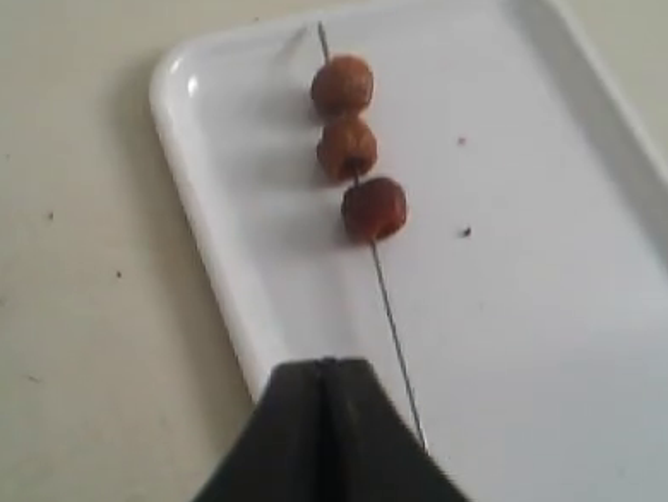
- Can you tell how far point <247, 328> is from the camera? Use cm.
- About 30.6 centimetres
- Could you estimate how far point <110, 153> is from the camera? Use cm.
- About 32.9 centimetres
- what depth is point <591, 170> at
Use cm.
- About 36.6 centimetres
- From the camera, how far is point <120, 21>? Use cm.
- About 35.8 centimetres
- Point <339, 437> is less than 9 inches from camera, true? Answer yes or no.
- Yes
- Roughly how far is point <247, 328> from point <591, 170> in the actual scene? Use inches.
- About 6.6 inches
